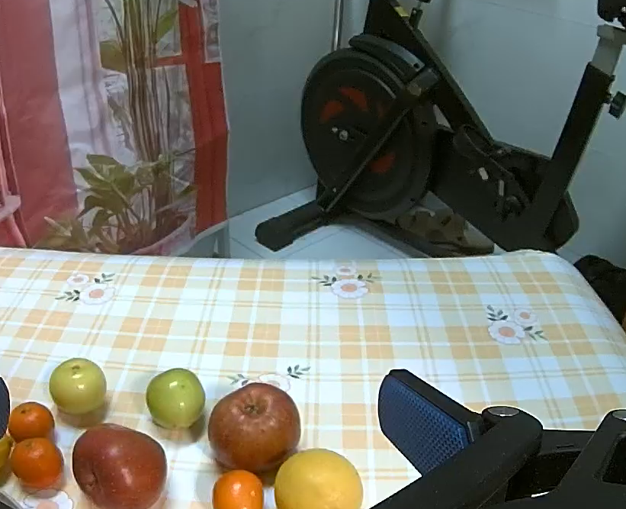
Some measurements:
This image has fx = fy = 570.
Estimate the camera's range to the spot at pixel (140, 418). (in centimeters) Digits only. 43.0
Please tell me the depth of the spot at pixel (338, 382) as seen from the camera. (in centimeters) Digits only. 47.9
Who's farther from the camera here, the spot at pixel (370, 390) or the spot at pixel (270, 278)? spot at pixel (270, 278)
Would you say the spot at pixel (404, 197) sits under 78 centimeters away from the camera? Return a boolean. false
